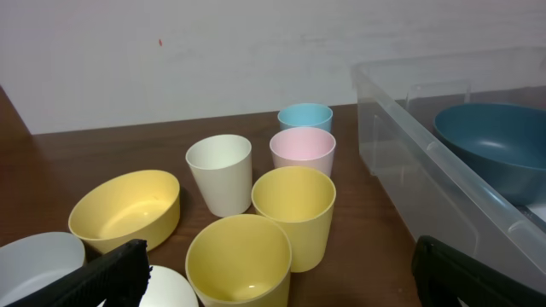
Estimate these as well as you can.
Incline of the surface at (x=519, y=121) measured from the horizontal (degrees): 86 degrees
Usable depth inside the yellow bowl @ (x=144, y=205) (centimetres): 4.7 centimetres
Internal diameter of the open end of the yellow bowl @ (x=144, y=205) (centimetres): 11.0 centimetres
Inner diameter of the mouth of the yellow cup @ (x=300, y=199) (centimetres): 7.1 centimetres
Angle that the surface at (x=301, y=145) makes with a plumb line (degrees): 17 degrees
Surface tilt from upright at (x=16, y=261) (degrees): 15 degrees
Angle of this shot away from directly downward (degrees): 58 degrees
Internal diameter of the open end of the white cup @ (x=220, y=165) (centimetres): 7.2 centimetres
